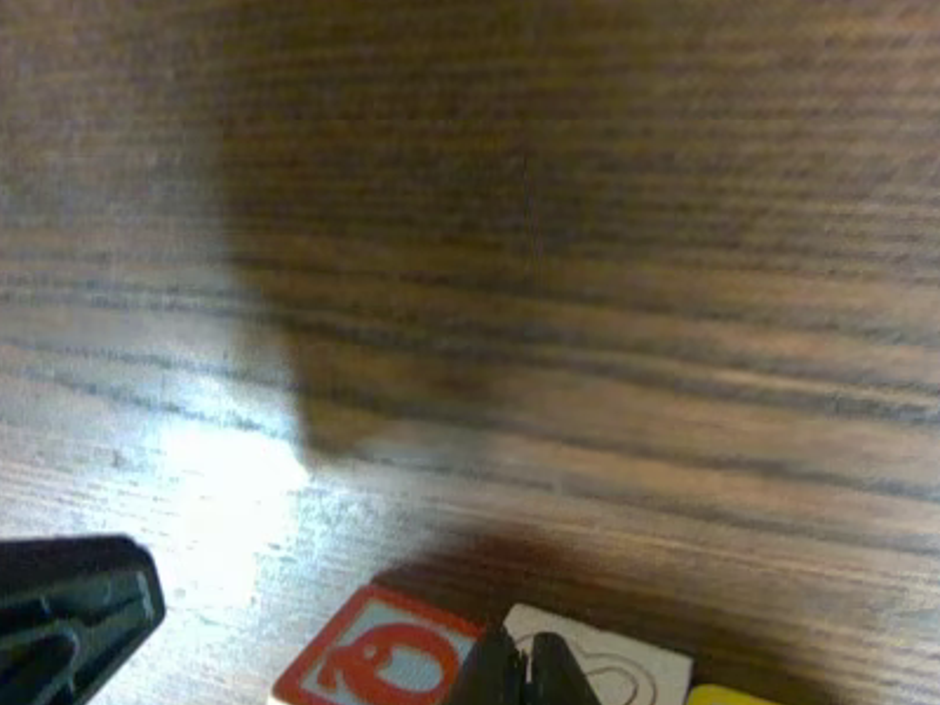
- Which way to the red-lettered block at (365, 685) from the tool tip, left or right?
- Left!
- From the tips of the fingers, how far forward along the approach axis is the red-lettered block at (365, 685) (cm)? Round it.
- Still 2 cm.
